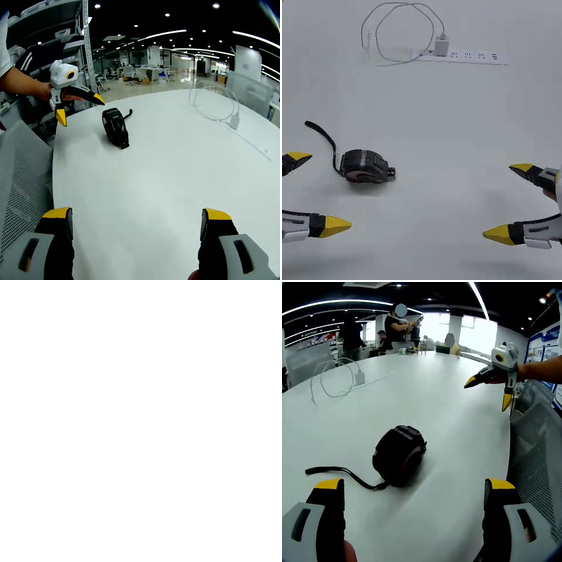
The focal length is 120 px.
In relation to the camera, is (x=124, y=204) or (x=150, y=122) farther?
(x=150, y=122)

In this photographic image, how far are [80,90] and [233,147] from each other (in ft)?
1.579

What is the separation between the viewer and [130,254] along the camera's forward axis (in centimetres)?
11.7

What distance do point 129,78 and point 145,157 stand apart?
4.733 metres

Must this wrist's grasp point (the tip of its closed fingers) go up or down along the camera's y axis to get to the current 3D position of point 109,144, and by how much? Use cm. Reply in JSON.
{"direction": "up", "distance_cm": 5.9}

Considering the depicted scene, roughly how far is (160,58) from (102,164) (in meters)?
6.019

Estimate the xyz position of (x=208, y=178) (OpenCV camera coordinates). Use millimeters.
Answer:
(143, 77, 217)

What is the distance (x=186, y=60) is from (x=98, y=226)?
627.4 centimetres

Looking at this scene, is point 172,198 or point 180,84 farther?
point 180,84

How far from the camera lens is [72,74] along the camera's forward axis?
27.3cm

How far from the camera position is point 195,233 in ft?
0.442

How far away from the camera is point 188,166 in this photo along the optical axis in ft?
0.810

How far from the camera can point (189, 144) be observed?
0.308m

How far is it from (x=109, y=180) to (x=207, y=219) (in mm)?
193

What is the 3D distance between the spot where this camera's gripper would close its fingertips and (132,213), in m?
0.072

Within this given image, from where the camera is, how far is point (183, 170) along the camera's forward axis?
0.240m

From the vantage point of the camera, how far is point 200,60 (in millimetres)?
4399

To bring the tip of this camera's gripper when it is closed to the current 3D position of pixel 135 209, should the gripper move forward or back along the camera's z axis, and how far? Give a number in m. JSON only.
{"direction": "forward", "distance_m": 0.058}

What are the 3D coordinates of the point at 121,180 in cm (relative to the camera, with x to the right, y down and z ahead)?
(-3.7, 7.9, 22.7)

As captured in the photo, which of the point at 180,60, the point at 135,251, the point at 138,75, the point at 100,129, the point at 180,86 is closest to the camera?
the point at 135,251

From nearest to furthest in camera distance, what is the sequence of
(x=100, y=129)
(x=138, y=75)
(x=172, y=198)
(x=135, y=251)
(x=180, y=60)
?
1. (x=135, y=251)
2. (x=172, y=198)
3. (x=100, y=129)
4. (x=138, y=75)
5. (x=180, y=60)

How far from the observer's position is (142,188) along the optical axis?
0.213 metres

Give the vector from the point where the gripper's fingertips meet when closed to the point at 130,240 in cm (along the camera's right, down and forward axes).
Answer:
(-1.4, 7.5, 1.5)

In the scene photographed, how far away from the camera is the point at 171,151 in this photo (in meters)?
0.291

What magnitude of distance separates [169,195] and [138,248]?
0.349 ft

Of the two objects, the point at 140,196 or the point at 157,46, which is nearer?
the point at 140,196

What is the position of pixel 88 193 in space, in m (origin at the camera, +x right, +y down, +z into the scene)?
(-0.096, 0.100, 0.203)
